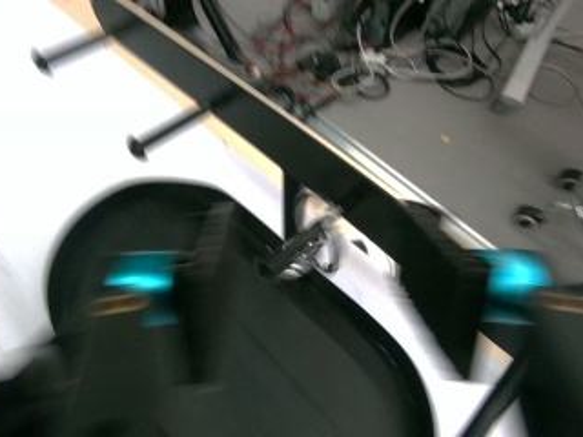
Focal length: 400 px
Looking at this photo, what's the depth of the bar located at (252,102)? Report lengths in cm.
The bar located at (252,102) sits about 14.3cm away.
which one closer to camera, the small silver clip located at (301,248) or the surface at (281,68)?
I'd say the small silver clip located at (301,248).
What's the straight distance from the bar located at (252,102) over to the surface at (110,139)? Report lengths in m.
Close to 0.281m.
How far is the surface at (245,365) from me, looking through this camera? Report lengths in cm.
Roughly 27.6cm.
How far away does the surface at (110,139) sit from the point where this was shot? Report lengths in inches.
I'd say 14.6in.
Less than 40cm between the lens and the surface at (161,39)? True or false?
true
